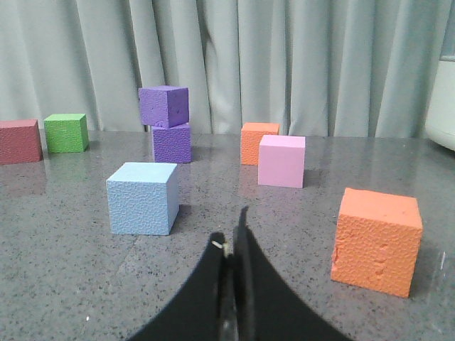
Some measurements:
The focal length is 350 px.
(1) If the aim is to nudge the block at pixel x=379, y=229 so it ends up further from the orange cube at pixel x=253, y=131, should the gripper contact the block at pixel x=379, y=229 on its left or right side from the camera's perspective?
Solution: left
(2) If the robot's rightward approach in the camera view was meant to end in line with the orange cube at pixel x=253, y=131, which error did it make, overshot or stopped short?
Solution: stopped short
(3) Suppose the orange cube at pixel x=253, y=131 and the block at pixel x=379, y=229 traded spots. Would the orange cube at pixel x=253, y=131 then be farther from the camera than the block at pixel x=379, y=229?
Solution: no
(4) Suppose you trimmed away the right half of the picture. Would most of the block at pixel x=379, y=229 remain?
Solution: no
